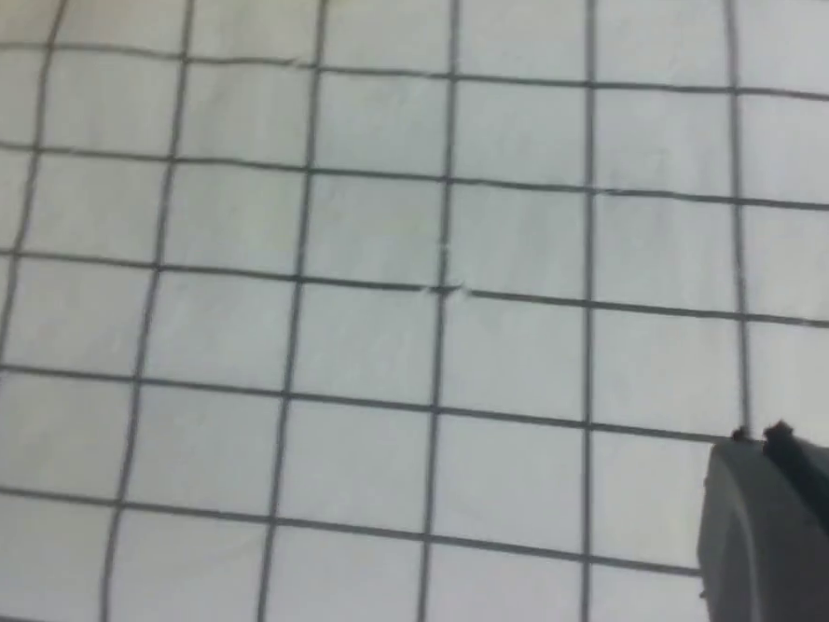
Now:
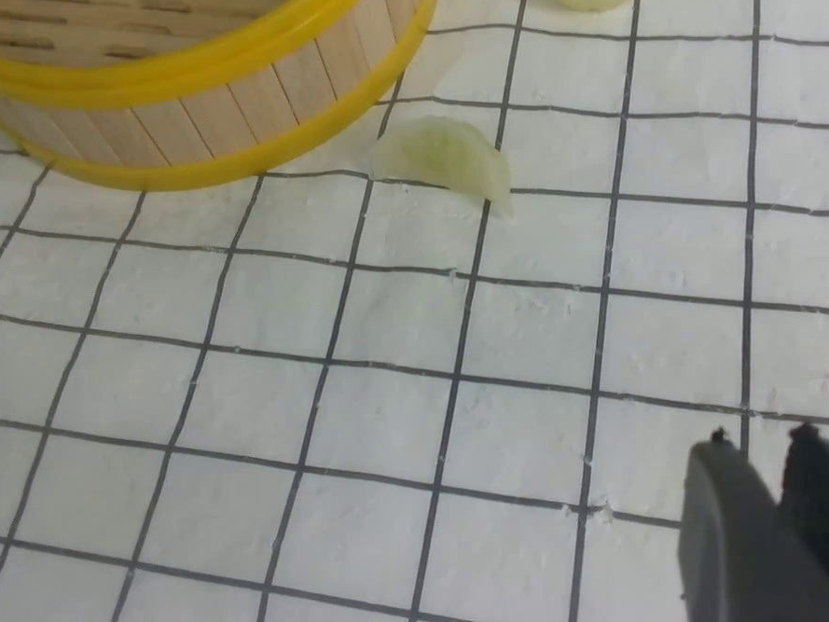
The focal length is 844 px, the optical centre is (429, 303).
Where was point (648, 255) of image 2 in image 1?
[493, 40]
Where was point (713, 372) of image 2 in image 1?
[560, 153]
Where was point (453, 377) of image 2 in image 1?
[302, 171]
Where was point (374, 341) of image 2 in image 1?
[219, 137]
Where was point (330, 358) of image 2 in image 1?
[173, 157]
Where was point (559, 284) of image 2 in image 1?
[405, 72]
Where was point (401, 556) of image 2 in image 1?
[259, 346]
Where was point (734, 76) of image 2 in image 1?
out of view
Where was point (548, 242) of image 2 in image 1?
[393, 28]
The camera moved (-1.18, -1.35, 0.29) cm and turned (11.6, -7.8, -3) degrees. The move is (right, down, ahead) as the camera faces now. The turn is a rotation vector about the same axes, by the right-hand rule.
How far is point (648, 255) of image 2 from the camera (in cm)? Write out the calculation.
Same point in image 1: (493, 40)
Lens distortion: small
Corrected for the turn = (493, 40) rotated by (-11.6, 7.8, 3) degrees = (615, 222)
Parallax in x = 615 - 648 = -33 px
Pixels from centre = 615 - 429 = 186 px
Depth = (focal length * move right - pixels from centre * move ahead) / parallax = (844 * (-1.18) - 186 * 0.29) / (-33) = (-995.92 - 53.94) / (-33) = -1049.86 / (-33) = 31.8 cm
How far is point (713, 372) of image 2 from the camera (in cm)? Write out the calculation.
Same point in image 1: (560, 153)
Lens distortion: small
Corrected for the turn = (560, 153) rotated by (-11.6, 7.8, 3) degrees = (682, 334)
Parallax in y = 334 - 372 = -38 px
Pixels from centre = 334 - 303 = 31 px
Depth = (focal length * move down - pixels from centre * move ahead) / parallax = (844 * (-1.35) - 31 * 0.29) / (-38) = (-1139.4 - 8.99) / (-38) = -1148.39 / (-38) = 30.2 cm
